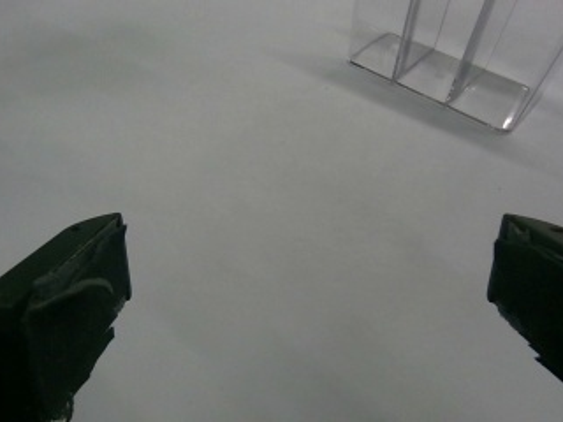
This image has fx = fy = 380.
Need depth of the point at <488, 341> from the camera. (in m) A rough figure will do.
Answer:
Approx. 0.17 meters.
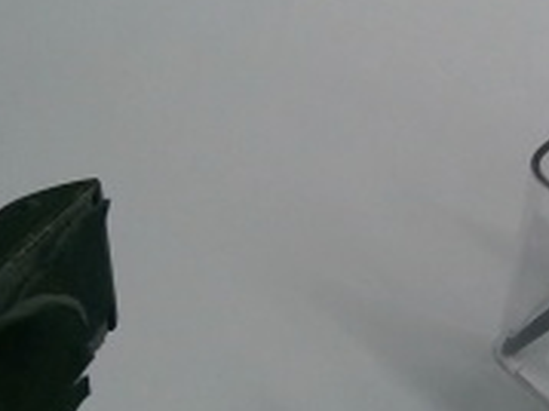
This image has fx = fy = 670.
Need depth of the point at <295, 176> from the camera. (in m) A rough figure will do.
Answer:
Approx. 0.29 meters.
